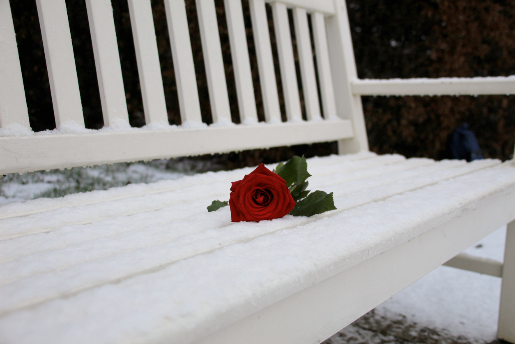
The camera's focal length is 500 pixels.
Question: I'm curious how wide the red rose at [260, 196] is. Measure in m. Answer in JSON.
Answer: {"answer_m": 0.08}

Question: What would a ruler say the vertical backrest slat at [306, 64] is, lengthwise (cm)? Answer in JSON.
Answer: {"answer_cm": 28}

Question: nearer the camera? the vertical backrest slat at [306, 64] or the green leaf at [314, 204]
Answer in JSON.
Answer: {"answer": "green leaf"}

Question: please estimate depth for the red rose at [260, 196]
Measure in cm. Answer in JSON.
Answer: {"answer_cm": 64}

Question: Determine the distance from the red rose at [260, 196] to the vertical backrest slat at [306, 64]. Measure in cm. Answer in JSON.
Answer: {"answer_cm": 68}

